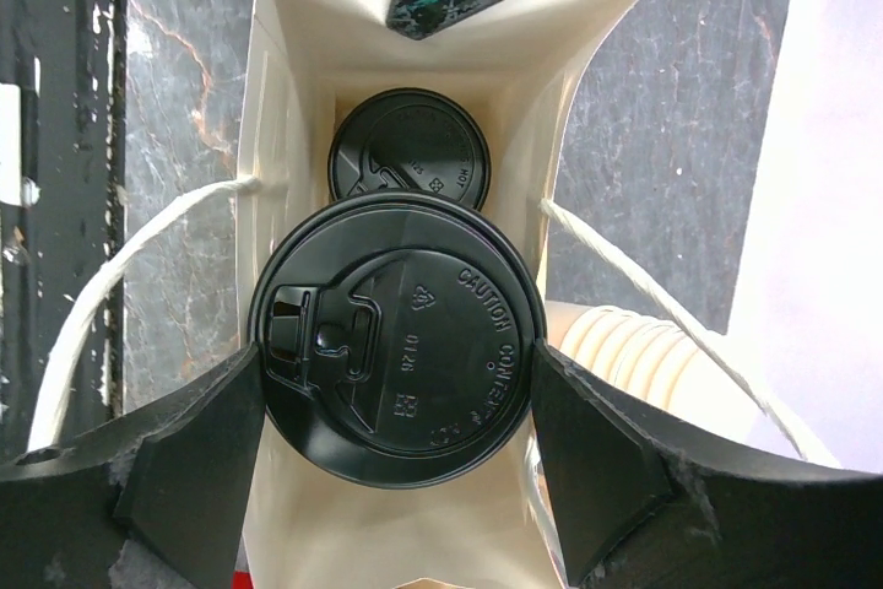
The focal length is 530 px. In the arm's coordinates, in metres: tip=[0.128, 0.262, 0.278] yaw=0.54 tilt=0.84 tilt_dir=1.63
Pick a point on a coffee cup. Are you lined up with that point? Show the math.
Coffee cup: pixel (396, 331)
Going straight down, the gripper lands at: (398, 355)
Offset right in the image ≈ -0.002 m
Offset up in the image ≈ 0.008 m
Image right, in the arm's axes = (cos(yaw), sin(yaw)) = (cos(0.54), sin(0.54)) = (0.858, 0.514)
Image up, in the arm's axes = (-sin(yaw), cos(yaw)) = (-0.514, 0.858)
Move = offset right × image right + offset up × image up = -0.002 × (0.858, 0.514) + 0.008 × (-0.514, 0.858) = (-0.006, 0.006) m
Target = tip + move = (0.128, 0.262) + (-0.006, 0.006) = (0.122, 0.268) m
Length of the move = √((-0.006)² + 0.006²) = 0.008 m
Lined up (within 0.02 m)? 0.008 < 0.02, so yes
